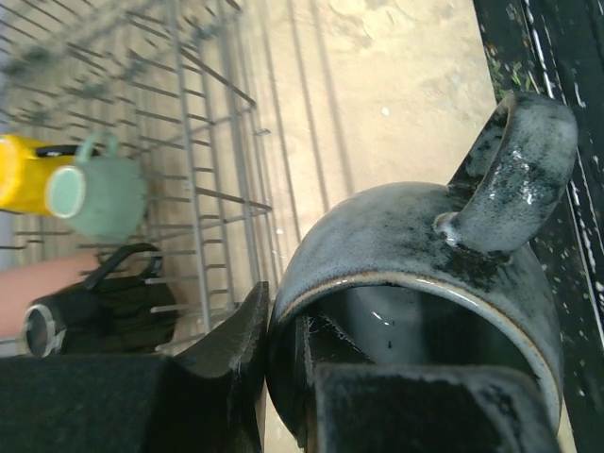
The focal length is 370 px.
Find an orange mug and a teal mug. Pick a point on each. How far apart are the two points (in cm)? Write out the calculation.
Orange mug: pixel (24, 283), depth ≈ 36.8 cm
Teal mug: pixel (97, 193), depth ≈ 34.3 cm
Gap in the image plane ≈ 12.6 cm
Depth gap = 36.8 - 34.3 = 2.5 cm
Straight-line distance = √(gap in the image plane² + depth gap²) = √(12.6² + 2.5²) = 12.8 cm
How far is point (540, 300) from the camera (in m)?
0.097
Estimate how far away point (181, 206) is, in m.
0.451
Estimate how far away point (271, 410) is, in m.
0.389
